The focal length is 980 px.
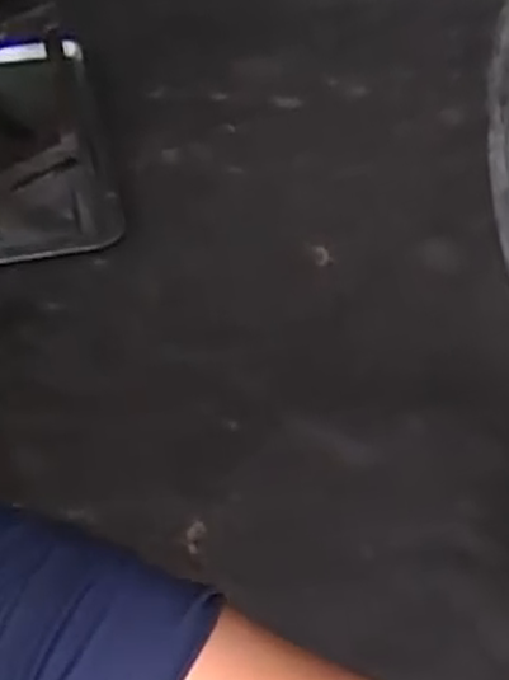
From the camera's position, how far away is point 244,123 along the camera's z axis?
1258mm

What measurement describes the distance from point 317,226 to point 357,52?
365 mm

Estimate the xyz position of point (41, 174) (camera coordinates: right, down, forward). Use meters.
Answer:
(-0.251, -0.192, 1.150)

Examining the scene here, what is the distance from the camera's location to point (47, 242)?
41.41 inches

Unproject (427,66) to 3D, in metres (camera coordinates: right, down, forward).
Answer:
(0.226, -0.360, 1.385)

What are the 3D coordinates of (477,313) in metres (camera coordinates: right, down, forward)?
(0.216, -0.023, 0.993)

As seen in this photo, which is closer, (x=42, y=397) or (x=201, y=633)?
(x=201, y=633)

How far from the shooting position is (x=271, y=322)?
103.8 centimetres

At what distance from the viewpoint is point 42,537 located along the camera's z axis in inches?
13.31

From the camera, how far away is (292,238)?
3.686 feet

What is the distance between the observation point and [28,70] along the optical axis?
132.7 cm

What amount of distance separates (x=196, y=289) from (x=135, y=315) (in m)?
0.078

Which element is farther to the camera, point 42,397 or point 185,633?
point 42,397

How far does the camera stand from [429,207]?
1122mm

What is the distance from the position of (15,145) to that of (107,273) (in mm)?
322

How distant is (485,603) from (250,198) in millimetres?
557

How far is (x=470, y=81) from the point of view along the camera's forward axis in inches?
53.00

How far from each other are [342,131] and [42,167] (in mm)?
394

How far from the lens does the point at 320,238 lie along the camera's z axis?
43.80 inches

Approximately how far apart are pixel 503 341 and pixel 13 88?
2.516ft
